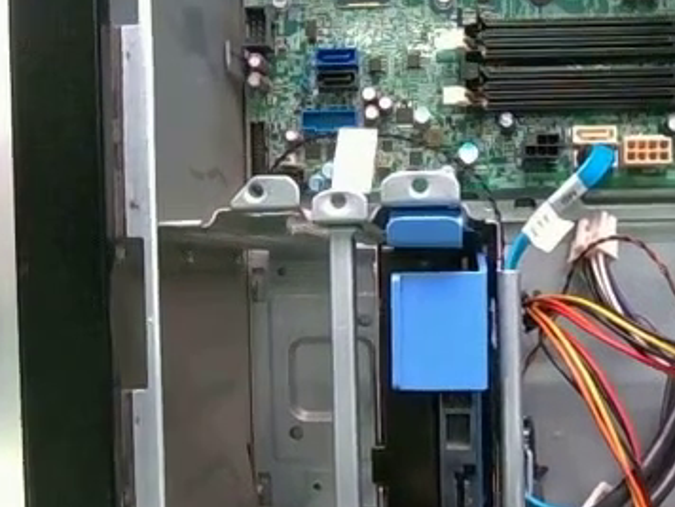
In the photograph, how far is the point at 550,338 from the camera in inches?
9.97

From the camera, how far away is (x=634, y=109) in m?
0.29

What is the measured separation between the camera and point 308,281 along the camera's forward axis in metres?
0.33

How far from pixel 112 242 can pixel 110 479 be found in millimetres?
49

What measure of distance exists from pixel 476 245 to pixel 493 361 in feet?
0.09

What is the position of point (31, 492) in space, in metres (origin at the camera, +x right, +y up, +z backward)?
(-0.063, -0.049, -0.161)

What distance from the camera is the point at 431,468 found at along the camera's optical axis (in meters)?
0.17

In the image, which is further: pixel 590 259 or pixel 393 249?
pixel 590 259

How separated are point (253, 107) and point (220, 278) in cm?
7.6

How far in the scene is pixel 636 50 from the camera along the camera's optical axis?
0.948 ft

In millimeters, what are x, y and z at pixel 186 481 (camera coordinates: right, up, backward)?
(-47, -71, -239)

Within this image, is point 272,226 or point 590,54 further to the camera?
point 590,54

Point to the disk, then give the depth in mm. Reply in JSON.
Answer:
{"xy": [437, 338], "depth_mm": 165}

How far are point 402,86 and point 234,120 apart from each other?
0.07 m

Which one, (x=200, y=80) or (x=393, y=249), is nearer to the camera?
(x=393, y=249)

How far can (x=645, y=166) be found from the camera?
0.29 meters

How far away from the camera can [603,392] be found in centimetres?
24.2

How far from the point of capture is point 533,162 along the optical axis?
29.8cm
